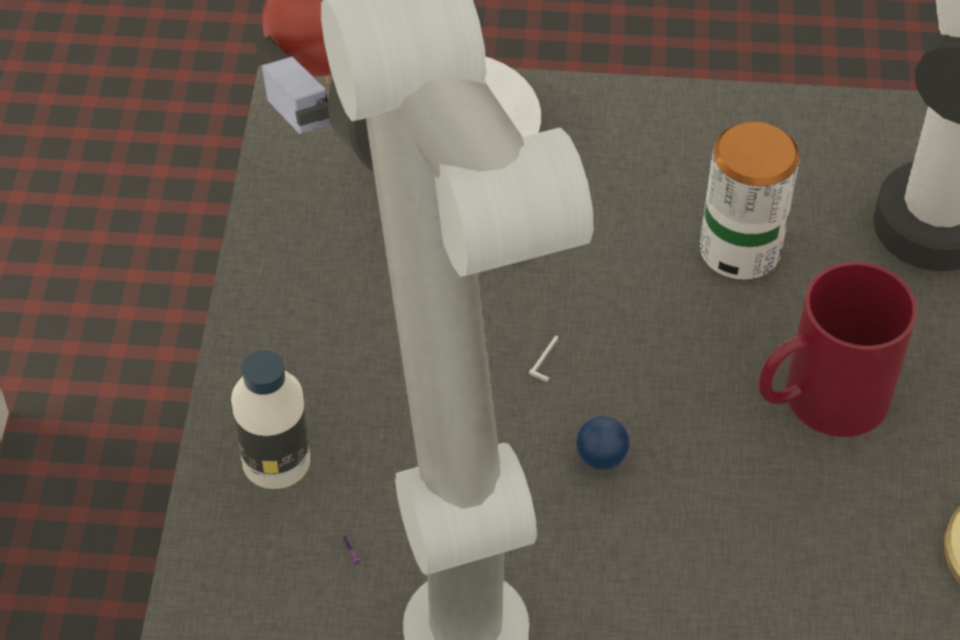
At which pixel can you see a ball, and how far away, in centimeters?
[602, 442], 143.2 centimeters

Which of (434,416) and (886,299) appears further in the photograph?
(886,299)

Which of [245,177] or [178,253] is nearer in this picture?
[245,177]

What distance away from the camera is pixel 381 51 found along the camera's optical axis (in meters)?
1.01

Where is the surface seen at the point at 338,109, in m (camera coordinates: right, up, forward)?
(-0.084, 0.125, 1.158)

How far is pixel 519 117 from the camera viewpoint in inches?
65.54

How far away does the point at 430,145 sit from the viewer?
103.6cm

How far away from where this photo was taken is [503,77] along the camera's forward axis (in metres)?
1.69

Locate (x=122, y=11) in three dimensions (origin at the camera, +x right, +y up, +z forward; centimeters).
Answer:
(-48.3, 41.7, 263.8)

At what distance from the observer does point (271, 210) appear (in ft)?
5.30

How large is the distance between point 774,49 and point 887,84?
156 millimetres

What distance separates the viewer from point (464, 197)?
102.5 centimetres

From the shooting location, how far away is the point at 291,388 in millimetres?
1389

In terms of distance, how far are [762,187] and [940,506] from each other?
0.893 feet

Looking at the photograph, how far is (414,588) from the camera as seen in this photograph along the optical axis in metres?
1.40

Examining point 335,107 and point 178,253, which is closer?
point 335,107

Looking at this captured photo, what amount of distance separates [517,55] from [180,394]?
679 millimetres

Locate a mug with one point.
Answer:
(837, 369)

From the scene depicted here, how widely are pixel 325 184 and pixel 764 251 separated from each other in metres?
0.37
